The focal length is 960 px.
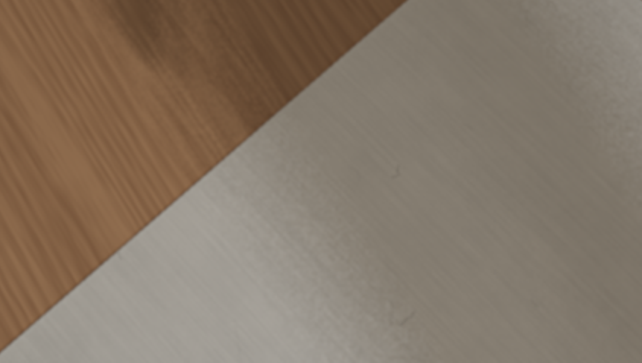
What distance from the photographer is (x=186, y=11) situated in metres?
0.268

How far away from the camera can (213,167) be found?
0.841ft

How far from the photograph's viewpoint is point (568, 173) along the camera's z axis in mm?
263

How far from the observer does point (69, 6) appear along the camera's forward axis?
266 mm

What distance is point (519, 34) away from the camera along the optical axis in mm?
273

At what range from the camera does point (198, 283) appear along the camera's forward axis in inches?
9.73

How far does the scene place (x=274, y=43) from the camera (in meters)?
0.268

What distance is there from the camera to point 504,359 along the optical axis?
0.248m
